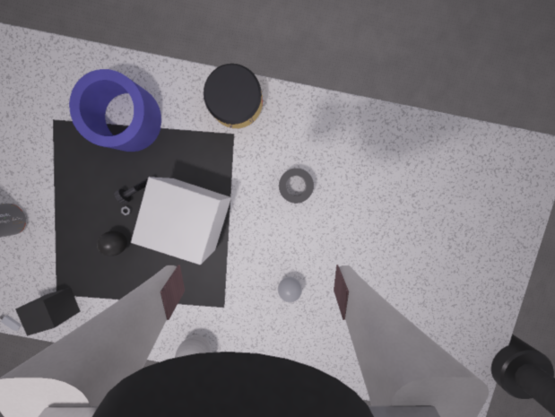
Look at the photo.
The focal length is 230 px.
| depth to the bolt seen at (127, 194) | 36.6 centimetres |
| depth to the can seen at (233, 95) | 33.1 centimetres |
| depth to the ball seen at (290, 290) | 35.6 centimetres |
| depth to point (472, 367) | 40.7 centimetres |
| depth to point (149, 163) | 37.7 centimetres |
| depth to the box seen at (180, 219) | 31.2 centimetres |
| direct distance the ball seen at (290, 290)–the can seen at (233, 95) | 30.1 centimetres |
